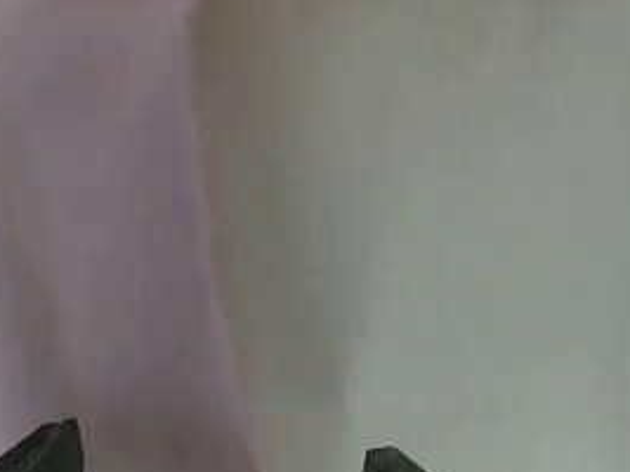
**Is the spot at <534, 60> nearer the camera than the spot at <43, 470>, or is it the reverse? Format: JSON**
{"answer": "spot at <43, 470>"}

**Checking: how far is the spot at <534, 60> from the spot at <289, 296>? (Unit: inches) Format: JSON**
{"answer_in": 2.4}

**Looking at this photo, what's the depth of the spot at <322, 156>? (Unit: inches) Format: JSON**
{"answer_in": 6.6}

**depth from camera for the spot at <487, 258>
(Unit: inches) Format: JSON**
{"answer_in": 6.9}

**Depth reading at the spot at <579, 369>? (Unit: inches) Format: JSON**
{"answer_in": 7.2}

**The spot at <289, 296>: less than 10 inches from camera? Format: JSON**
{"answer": true}

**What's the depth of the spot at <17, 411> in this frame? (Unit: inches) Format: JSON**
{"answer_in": 6.4}

